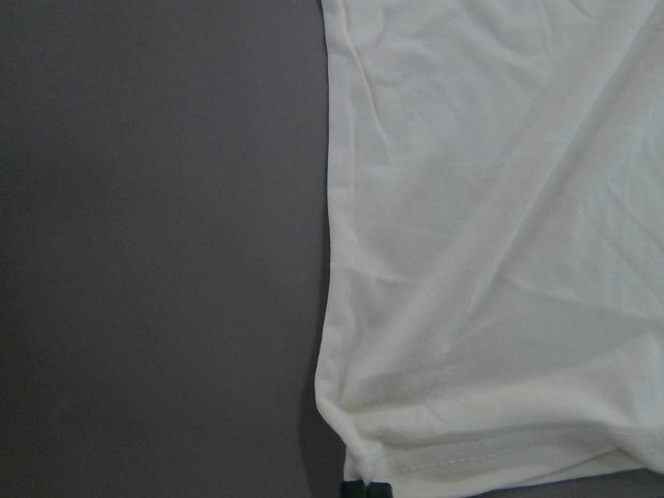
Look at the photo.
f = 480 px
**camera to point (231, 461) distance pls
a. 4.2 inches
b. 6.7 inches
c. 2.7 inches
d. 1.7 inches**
b

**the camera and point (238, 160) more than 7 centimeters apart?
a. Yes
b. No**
a

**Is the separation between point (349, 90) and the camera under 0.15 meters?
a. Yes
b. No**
b

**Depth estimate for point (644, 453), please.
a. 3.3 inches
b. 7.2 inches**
b

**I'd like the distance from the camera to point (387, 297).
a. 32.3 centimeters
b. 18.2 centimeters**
b

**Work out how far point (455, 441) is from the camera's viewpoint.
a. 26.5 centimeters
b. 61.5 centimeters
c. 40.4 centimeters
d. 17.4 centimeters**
d

